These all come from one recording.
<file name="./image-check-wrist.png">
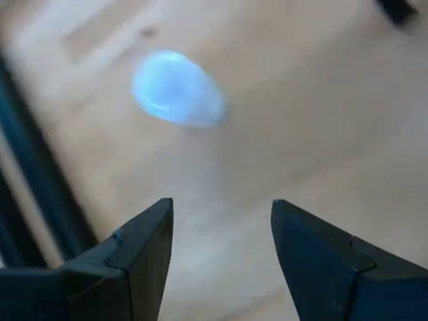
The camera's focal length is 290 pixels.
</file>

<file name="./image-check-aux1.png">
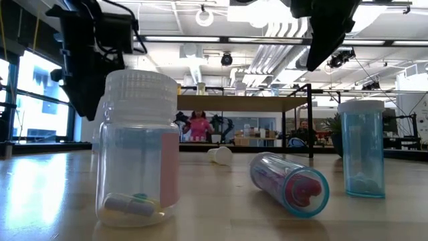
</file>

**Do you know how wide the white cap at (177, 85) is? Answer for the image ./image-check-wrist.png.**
4 cm, roughly.

